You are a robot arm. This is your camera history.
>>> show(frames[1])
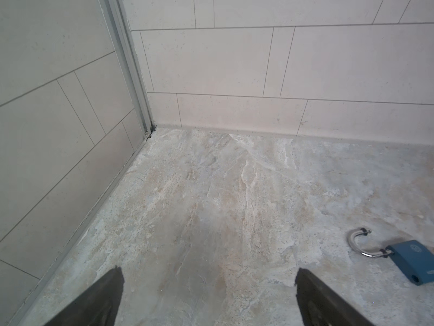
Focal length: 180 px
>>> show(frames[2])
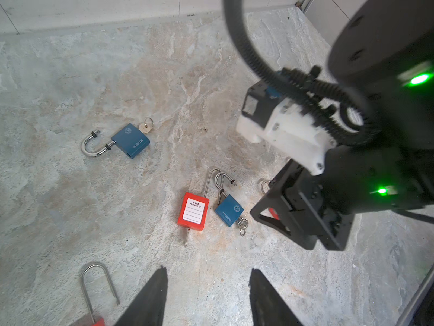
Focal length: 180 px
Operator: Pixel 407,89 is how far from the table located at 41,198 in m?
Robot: 0.356
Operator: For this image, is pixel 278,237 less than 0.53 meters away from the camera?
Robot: yes
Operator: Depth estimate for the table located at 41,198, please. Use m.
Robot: 0.232
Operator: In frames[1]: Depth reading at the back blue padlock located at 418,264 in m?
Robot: 0.229
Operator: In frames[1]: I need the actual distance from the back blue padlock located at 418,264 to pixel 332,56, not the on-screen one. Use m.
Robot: 0.337
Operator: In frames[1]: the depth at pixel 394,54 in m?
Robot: 0.357
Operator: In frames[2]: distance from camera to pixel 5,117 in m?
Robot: 0.257
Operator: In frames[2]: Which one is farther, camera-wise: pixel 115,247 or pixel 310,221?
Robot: pixel 115,247
